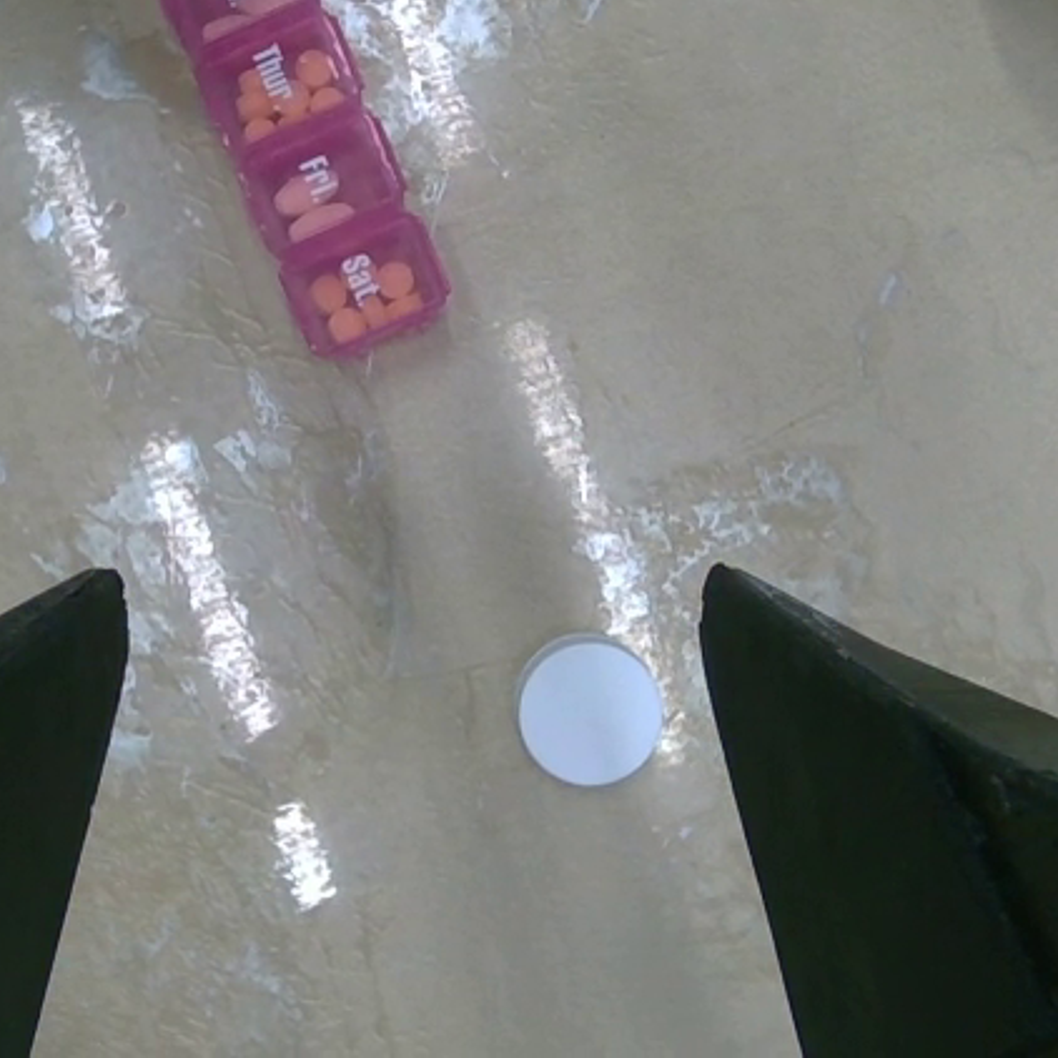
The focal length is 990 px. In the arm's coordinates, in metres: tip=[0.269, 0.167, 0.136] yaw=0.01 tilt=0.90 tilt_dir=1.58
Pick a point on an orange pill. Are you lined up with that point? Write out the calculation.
Orange pill: pixel (397, 279)
Spot straight below the gripper: (418, 545)
Offset right in the image ~ -0.005 m
Offset up in the image ~ 0.069 m
Image right, in the arm's axes = (cos(yaw), sin(yaw)) = (cos(0.01), sin(0.01)) = (1.000, 0.010)
Image up, in the arm's axes = (-sin(yaw), cos(yaw)) = (-0.010, 1.000)
Move = offset right * image right + offset up * image up = -0.005 * (1.000, 0.010) + 0.069 * (-0.010, 1.000) = (-0.006, 0.069) m
New position = tip + move = (0.269, 0.167) + (-0.006, 0.069) = (0.263, 0.236) m
Distance to move = sqrt((-0.006)**2 + 0.069**2) = 0.069 m
Lined up (within 0.02 m)? 0.069 >= 0.02, so no
